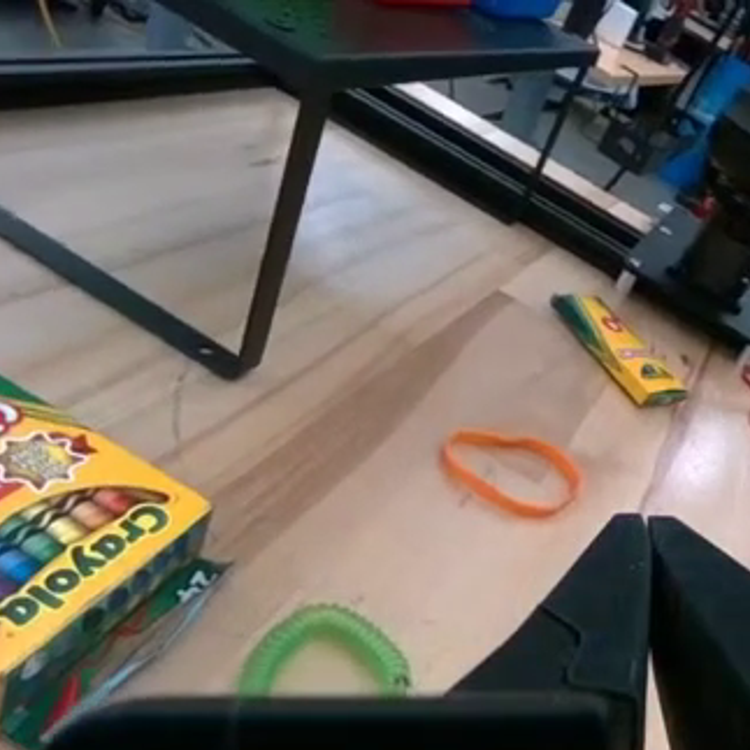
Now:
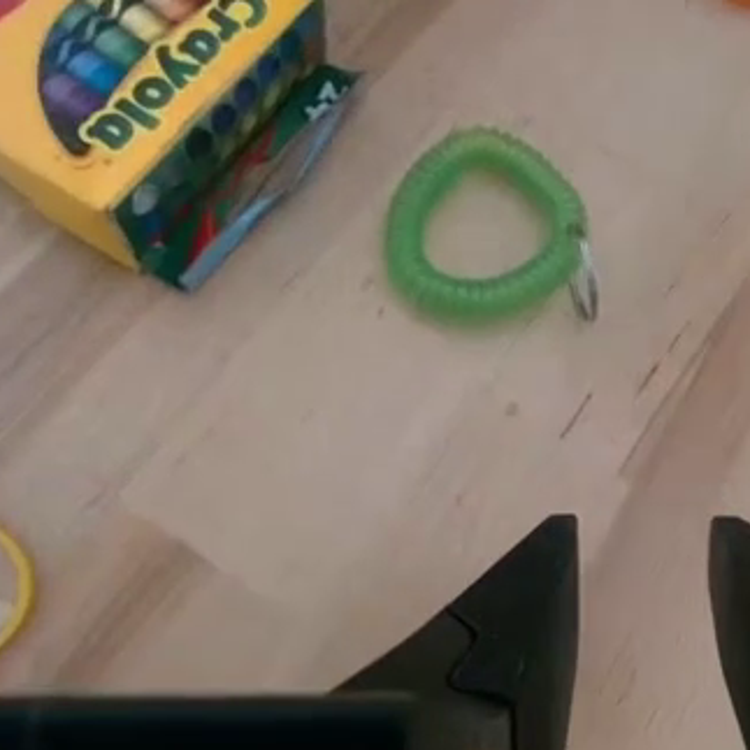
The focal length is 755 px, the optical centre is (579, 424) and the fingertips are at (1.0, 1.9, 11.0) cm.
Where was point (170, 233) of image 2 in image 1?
[36, 698]
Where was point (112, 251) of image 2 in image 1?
out of view
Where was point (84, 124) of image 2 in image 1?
out of view
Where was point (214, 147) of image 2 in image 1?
[102, 622]
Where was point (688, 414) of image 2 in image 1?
out of view
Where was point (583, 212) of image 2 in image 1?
[407, 666]
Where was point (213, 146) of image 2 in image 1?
[102, 621]
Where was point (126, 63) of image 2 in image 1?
[44, 559]
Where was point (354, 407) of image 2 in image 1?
out of view
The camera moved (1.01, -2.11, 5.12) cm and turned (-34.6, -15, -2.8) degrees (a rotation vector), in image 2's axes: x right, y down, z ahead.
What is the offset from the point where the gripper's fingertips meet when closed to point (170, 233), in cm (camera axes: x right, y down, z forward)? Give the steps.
In image 1: (36, 698)
Lens distortion: small
Without the rotation = (36, 698) rotated by (34.6, 15, 2.8) degrees = (302, 201)
Parallax in x = 302 - 170 = 132 px
Pixels from centre = 302 - 579 = -277 px
Depth = (focal length * move right - pixels from centre * move ahead) / parallax = (755 * 1.01 - (-277) * 5.12) / 132 = (762.55 - (-1418.24)) / 132 = 2180.79 / 132 = 16.5 cm
Right of the camera = (x - centre x) * depth / focal length = (170 - 579) * 16.5 / 755 = -8.9 cm
Down from the camera = (y - centre y) * depth / focal length = (233 - 424) * 16.5 / 755 = -4.2 cm
Offset = (right, down, depth) - fingertips = (-8.9, -4.2, 16.5) - (1.0, 1.9, 11.0) = (-9.9, -6.1, 5.5) cm
Between the fingers? no
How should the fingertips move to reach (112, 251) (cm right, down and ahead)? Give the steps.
In image 1: out of view, so can't triangulate
Depth: about 16.1 cm
Right of the camera = (x - centre x) * depth / focal length = (112 - 579) * 16.1 / 755 = -10.0 cm
Down from the camera = (y - centre y) * depth / focal length = (251 - 424) * 16.1 / 755 = -3.7 cm
Offset = (right, down, depth) - fingertips = (-10.0, -3.7, 16.1) - (1.0, 1.9, 11.0) = (-11.0, -5.6, 5.1) cm
Between the fingers? no
